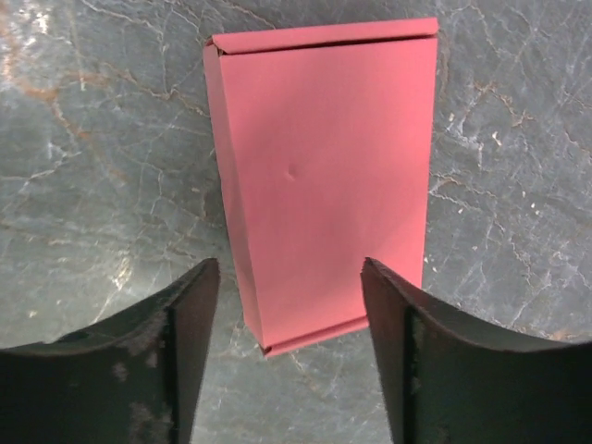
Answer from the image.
how far left-right is the paper box at (x=324, y=177) relative to the hand
1.4 cm right.
How far is the paper box at (x=324, y=177) in front of your fingers, counting only the gripper's forward direction?
Around 1.7 cm.
